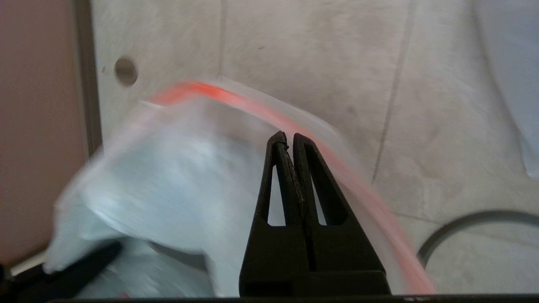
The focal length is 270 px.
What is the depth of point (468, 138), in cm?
41.1
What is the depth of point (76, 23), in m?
0.551
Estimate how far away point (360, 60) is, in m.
0.436
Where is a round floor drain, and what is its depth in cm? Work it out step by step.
Location: (124, 66)
Edges: (120, 57), (130, 86)
Apparent size = √((130 - 120)² + (86 - 57)²) = 31 px
Actual size ≈ 6.2 cm
Depth = focal length × actual size / apparent size = 270 × 6.2 / 31 = 54.0 cm
